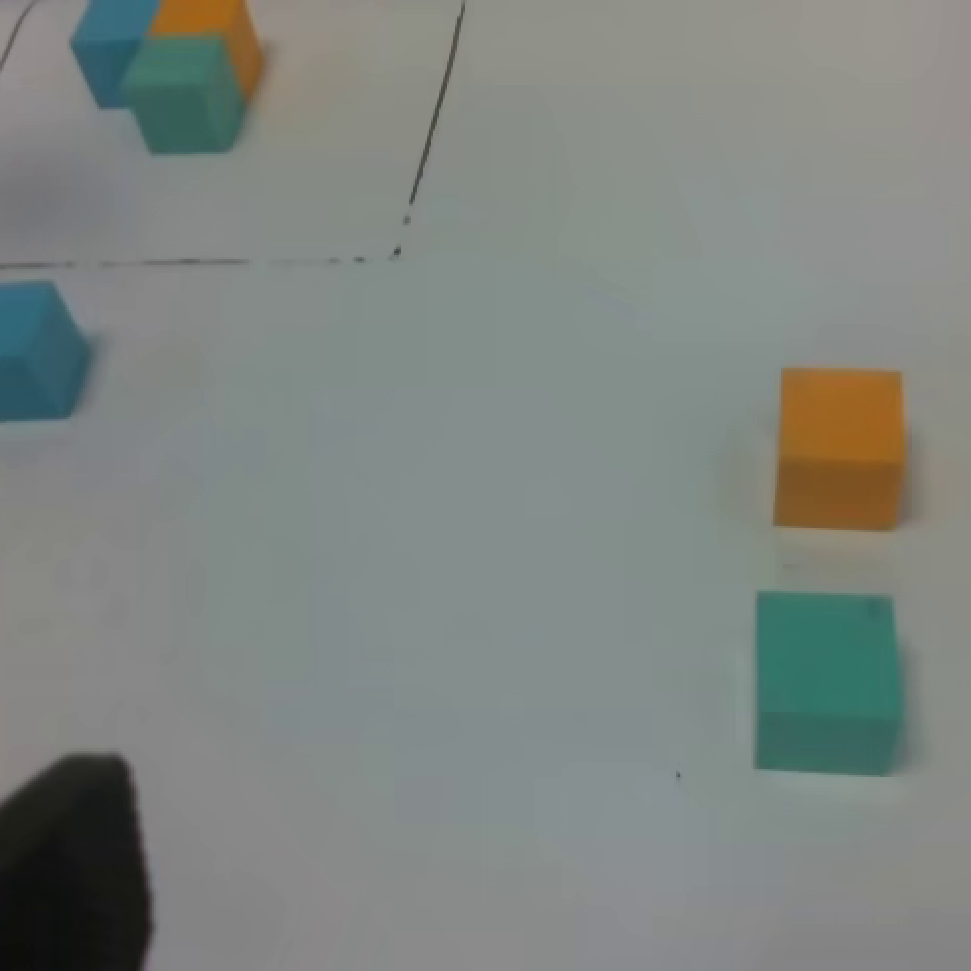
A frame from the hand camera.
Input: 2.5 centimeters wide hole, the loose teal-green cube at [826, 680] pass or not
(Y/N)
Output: N
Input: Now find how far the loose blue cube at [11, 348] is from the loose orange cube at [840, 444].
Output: 31.1 centimeters
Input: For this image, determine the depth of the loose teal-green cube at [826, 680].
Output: 35.8 centimeters
